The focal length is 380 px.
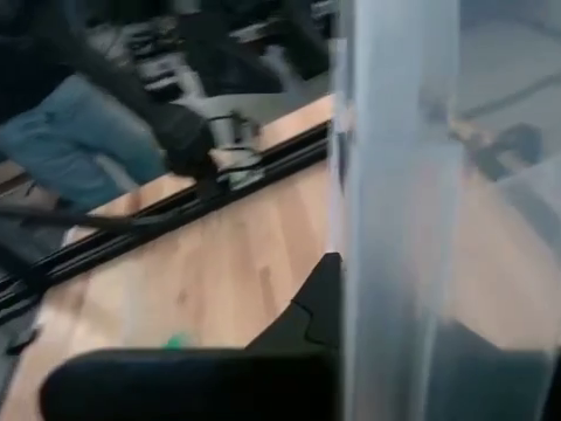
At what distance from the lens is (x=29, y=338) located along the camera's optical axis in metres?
0.638

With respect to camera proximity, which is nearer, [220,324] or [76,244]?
[220,324]

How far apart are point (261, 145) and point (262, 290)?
321mm

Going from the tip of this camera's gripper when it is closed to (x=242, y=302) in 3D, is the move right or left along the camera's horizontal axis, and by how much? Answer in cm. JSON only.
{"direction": "left", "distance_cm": 6.7}

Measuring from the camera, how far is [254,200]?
0.629 metres

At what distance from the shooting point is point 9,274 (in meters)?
0.661

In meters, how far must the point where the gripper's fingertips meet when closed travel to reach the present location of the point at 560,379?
0.076

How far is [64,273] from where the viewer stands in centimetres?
70.4

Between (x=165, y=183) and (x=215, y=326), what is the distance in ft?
1.298

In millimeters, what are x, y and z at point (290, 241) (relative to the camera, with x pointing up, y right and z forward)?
(-43, 15, 530)

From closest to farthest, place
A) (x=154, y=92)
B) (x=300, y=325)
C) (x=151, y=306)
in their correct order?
(x=300, y=325), (x=154, y=92), (x=151, y=306)

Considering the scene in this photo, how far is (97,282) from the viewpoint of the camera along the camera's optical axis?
2.188ft

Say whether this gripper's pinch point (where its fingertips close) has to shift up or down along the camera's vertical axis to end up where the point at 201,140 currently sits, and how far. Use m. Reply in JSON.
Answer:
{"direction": "up", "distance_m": 0.120}

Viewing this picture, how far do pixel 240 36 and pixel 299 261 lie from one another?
0.301 m

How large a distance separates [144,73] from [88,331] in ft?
1.523

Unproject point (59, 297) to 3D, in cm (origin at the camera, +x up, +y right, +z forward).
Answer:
(-15.1, -38.3, 68.6)

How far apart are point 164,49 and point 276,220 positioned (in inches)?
13.26

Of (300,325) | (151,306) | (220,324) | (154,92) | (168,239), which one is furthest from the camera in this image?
(168,239)

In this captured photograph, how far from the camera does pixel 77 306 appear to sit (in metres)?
0.646

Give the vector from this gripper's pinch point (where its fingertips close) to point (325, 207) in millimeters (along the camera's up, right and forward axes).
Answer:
(22, 47, 436)

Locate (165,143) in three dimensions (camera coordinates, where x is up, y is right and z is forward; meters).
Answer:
(0.097, -0.164, 0.558)

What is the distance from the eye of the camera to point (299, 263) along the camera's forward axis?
19.46 inches

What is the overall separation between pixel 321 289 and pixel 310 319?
0.042 feet

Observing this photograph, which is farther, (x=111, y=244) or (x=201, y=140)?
(x=111, y=244)

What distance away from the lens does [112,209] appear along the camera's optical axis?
80.8 centimetres

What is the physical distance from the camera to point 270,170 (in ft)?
2.088

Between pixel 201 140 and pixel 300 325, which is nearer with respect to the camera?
pixel 300 325
